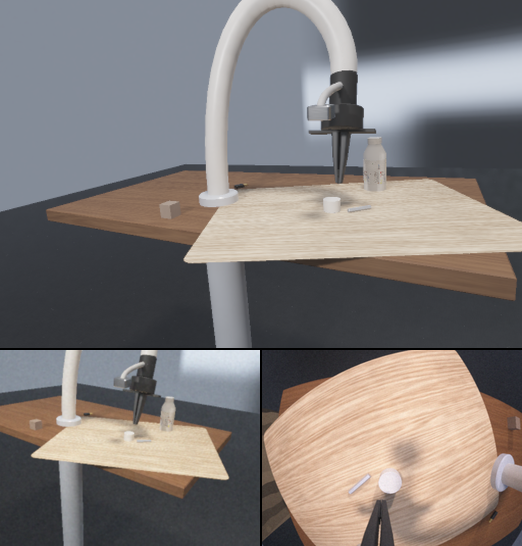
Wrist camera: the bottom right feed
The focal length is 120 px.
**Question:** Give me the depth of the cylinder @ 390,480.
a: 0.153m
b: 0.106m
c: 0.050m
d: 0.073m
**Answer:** a

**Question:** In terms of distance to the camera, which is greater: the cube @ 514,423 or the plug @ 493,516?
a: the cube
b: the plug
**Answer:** b

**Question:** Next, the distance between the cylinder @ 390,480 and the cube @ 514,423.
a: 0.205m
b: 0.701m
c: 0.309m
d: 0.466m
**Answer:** c

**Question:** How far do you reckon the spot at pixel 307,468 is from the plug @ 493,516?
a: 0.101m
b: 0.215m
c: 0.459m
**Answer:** c

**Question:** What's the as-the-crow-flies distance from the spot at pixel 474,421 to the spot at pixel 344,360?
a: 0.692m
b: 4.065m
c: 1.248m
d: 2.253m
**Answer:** c

